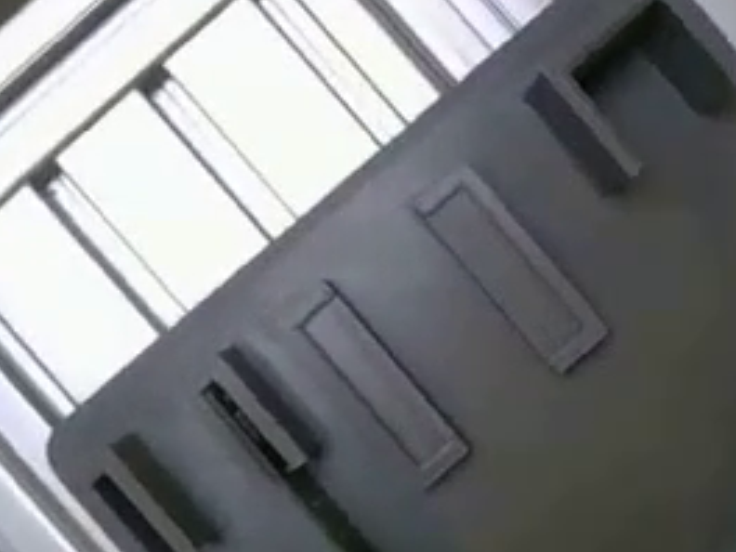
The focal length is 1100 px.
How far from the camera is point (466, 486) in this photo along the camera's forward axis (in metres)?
0.289

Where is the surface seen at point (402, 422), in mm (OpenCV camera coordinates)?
(9, 38, 282)

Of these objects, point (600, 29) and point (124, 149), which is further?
point (124, 149)

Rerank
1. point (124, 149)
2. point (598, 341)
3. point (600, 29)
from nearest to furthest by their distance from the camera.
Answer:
point (600, 29) < point (598, 341) < point (124, 149)

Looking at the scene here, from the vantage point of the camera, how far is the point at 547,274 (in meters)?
0.279

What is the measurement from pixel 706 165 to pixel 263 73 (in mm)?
122

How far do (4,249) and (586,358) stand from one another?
0.161 metres

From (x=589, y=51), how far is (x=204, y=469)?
146 millimetres

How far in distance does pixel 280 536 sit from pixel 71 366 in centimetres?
7.4

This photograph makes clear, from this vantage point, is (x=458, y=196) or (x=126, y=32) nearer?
(x=458, y=196)

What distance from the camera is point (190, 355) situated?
0.967 ft

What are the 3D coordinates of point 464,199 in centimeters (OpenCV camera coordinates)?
(2.5, -2.0, 28.4)

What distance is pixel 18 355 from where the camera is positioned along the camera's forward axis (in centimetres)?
30.7

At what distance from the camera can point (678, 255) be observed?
11.33 inches

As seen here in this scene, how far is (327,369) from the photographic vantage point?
0.282 metres

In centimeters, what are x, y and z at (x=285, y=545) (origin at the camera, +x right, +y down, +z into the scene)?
(-2.2, 7.2, 29.1)

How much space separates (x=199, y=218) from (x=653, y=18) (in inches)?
5.11

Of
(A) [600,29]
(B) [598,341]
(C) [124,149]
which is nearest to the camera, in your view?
(A) [600,29]

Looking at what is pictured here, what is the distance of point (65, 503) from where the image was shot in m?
0.303

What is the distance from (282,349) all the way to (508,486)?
0.229 feet

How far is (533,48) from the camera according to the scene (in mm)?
294

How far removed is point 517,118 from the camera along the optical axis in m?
0.292

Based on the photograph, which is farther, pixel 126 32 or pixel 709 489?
pixel 126 32
